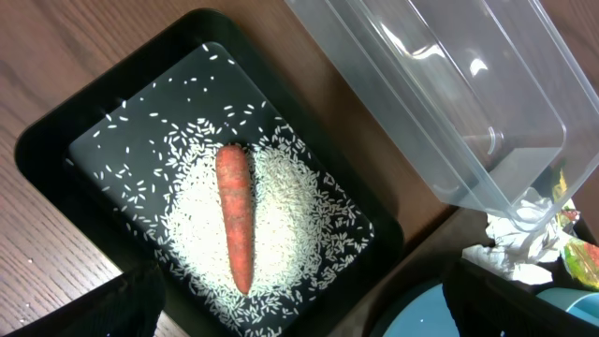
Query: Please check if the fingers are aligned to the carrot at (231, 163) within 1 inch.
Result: no
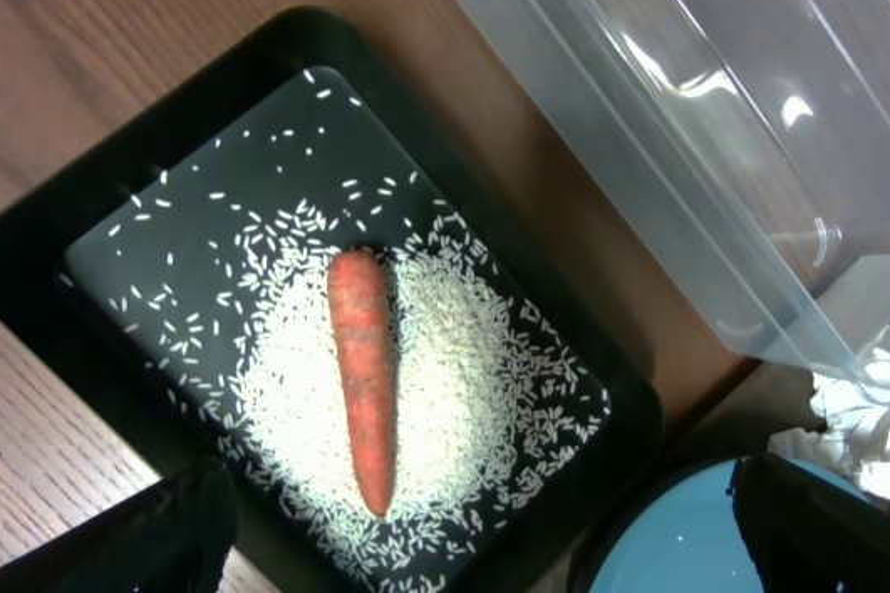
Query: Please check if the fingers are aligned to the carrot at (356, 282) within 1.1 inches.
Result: no
